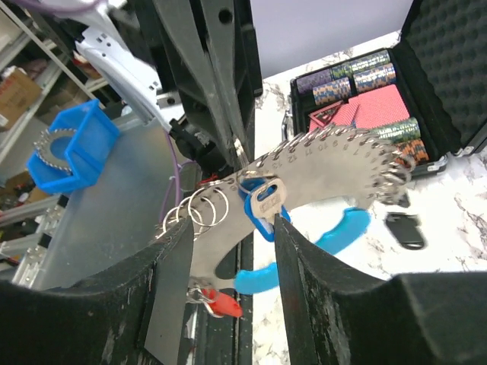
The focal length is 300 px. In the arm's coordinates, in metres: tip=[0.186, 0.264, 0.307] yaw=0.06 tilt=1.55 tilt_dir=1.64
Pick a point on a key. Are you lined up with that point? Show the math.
Key: pixel (268, 199)
Going straight down, the gripper lands at: (332, 339)
Gap right in the picture ≈ 0.018 m (measured parallel to the ground, though from here the point appears left of the landing spot)
Gap up in the picture ≈ 0.014 m
Picture right, in the arm's axes = (cos(yaw), sin(yaw)) = (cos(0.06), sin(0.06)) = (0.998, 0.060)
Picture up, in the arm's axes = (-sin(yaw), cos(yaw)) = (-0.060, 0.998)
Move = gap right × picture right + gap up × picture up = 0.018 × (0.998, 0.060) + 0.014 × (-0.060, 0.998) = (0.017, 0.015) m
Target = tip + move = (0.186, 0.264) + (0.017, 0.015) = (0.203, 0.279) m
Length of the move = √(0.017² + 0.015²) = 0.023 m
Lined up (within 0.02 m)? 0.023 ≥ 0.02, so no
